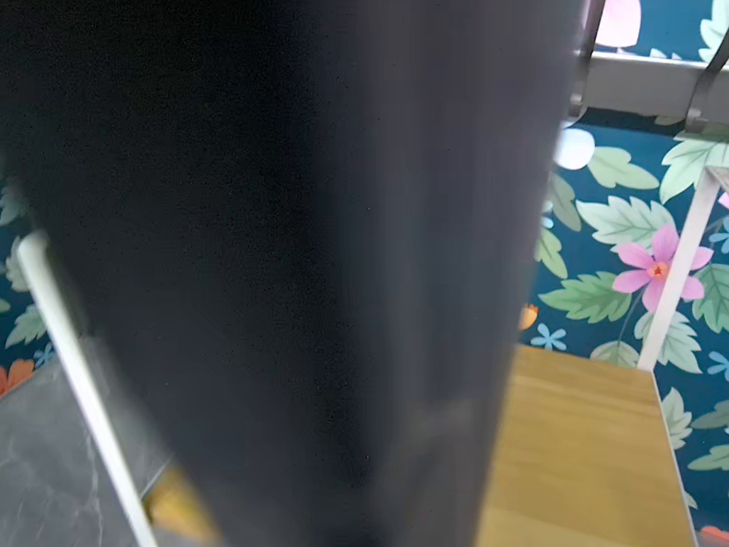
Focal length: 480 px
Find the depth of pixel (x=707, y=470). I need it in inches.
Pixel (x=707, y=470) lies at roughly 17.9 in from the camera.
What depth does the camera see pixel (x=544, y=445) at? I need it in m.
The depth of pixel (x=544, y=445) is 0.298 m.
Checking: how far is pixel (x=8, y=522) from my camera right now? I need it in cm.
Pixel (x=8, y=522) lies at roughly 48.4 cm from the camera.
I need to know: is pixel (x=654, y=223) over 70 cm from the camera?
Nope
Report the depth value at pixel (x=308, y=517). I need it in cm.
Seen from the camera, pixel (x=308, y=517) lies at a depth of 7.9 cm.
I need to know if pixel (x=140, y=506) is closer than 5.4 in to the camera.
Nope
